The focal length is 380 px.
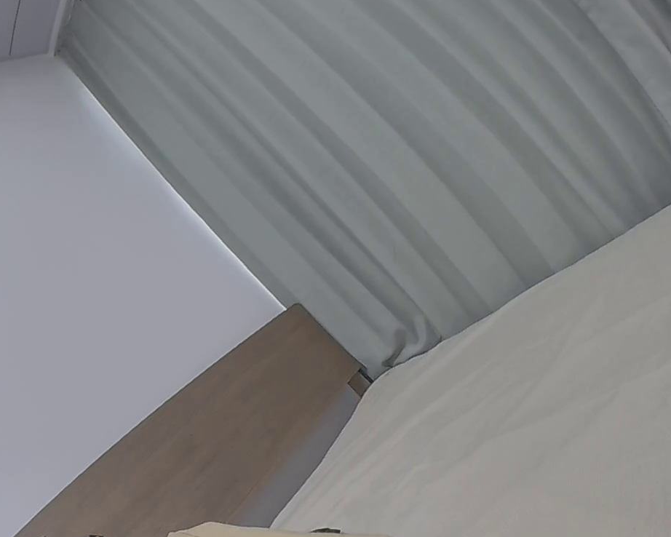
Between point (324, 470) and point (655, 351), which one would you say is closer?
point (655, 351)

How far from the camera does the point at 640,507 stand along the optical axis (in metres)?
0.231

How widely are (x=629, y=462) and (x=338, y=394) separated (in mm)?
1208

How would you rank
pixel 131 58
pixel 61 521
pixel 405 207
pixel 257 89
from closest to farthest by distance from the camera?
pixel 61 521 < pixel 405 207 < pixel 257 89 < pixel 131 58

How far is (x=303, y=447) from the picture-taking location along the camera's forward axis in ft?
3.950

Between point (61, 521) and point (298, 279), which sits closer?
point (61, 521)

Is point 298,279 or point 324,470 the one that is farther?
point 298,279

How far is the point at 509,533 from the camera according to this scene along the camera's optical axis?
0.333 meters

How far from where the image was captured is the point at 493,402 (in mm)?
645

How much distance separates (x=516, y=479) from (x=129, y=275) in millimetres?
1426

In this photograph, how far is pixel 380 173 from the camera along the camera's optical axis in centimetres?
121.7

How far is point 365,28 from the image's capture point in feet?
3.561

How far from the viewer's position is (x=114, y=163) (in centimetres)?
165.9

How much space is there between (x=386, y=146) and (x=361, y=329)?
2.227ft

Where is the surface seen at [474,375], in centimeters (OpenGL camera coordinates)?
(32.8, -24.6, -83.1)

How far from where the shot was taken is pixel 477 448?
21.45 inches

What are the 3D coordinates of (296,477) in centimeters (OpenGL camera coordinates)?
(-14.6, -67.5, -112.0)

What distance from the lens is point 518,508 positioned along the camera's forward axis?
0.359 metres

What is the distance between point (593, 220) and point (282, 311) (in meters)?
1.231

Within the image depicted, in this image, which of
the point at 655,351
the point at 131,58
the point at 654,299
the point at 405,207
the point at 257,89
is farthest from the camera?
the point at 131,58

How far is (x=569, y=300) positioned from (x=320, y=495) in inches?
31.21

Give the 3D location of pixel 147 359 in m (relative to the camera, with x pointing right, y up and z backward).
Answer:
(-0.647, -0.280, -1.210)

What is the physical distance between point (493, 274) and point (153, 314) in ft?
3.910
